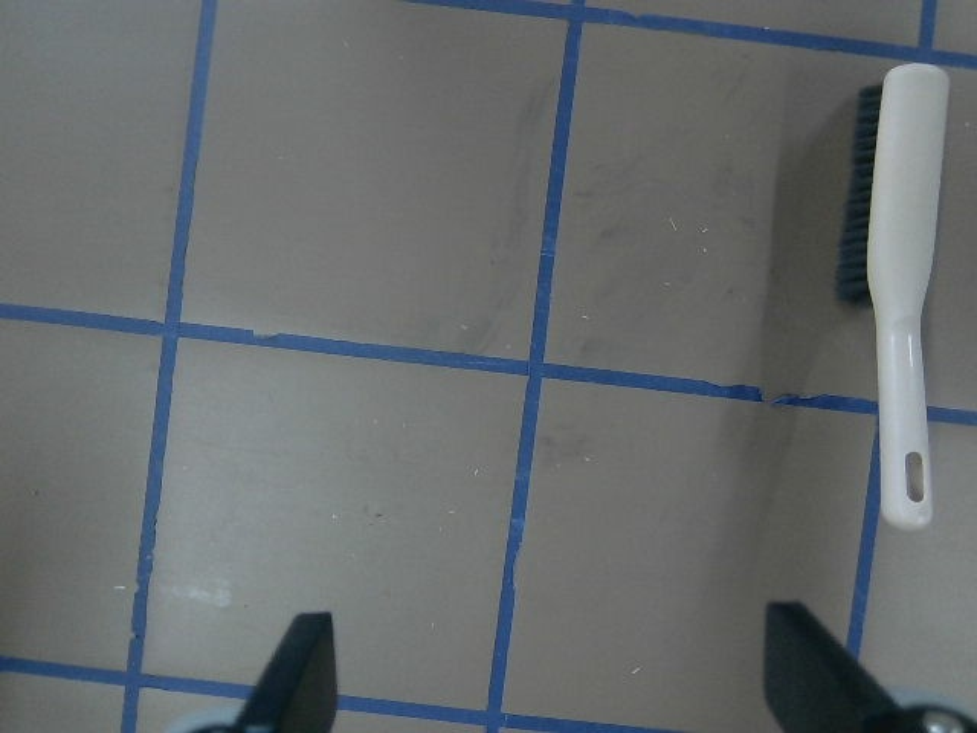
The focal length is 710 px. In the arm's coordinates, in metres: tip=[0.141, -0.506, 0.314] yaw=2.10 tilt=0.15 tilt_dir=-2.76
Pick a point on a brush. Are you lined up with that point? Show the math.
Brush: pixel (901, 122)
Spot straight below the gripper: (504, 476)
Error right in the image ~ 0.240 m
Error up in the image ~ 0.210 m
Image right, in the arm's axes = (cos(yaw), sin(yaw)) = (cos(2.10), sin(2.10)) = (-0.505, 0.863)
Image up, in the arm's axes = (-sin(yaw), cos(yaw)) = (-0.863, -0.505)
Move = error right * image right + error up * image up = 0.240 * (-0.505, 0.863) + 0.210 * (-0.863, -0.505) = (-0.302, 0.101) m
Target = tip + move = (0.141, -0.506) + (-0.302, 0.101) = (-0.161, -0.405) m
Distance to move = sqrt((-0.302)**2 + 0.101**2) = 0.318 m
Lined up (within 0.02 m)? 0.318 >= 0.02, so no
